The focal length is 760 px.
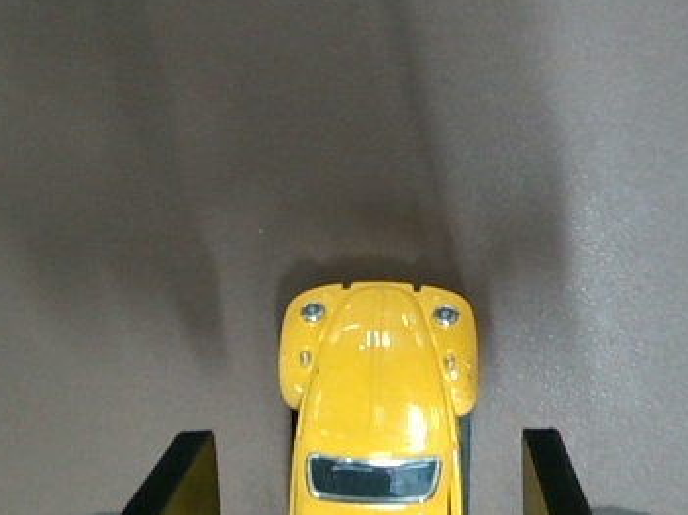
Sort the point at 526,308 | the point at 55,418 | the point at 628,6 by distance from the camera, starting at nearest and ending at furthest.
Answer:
the point at 628,6
the point at 526,308
the point at 55,418

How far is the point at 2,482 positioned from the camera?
0.22m

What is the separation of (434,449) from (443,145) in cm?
7.4

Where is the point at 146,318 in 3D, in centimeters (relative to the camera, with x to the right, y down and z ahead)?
(-5.1, 1.5, 20.5)

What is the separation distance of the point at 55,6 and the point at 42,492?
5.09 inches

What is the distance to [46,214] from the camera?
0.20 m

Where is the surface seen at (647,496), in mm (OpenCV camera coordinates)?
(81, 63, 201)

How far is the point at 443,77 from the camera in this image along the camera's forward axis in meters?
0.18

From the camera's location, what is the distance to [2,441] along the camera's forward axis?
0.22m

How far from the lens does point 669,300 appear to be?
188 mm

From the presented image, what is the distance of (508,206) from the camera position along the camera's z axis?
0.613ft

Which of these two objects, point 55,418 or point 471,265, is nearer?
point 471,265

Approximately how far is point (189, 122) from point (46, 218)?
0.04m

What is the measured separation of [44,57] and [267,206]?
0.07 metres

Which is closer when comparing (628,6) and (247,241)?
(628,6)

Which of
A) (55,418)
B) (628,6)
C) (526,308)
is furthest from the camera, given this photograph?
(55,418)

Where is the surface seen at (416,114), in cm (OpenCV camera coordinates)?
(1.8, -3.5, 18.4)

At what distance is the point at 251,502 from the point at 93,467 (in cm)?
4.4

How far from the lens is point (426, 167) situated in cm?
18.7

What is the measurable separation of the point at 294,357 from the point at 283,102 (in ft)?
0.21

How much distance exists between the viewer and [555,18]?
0.17 metres

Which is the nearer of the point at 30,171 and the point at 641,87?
the point at 641,87

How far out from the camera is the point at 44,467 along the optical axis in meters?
0.22
